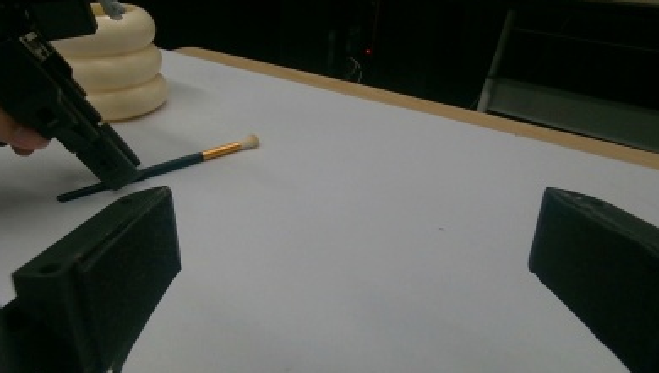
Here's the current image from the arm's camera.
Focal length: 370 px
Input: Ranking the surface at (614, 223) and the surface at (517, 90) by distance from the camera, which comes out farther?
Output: The surface at (517, 90)
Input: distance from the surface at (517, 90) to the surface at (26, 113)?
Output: 162.2 cm
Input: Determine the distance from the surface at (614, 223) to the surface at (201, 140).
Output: 32.6 cm
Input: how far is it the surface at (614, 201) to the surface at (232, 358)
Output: 29.7 cm
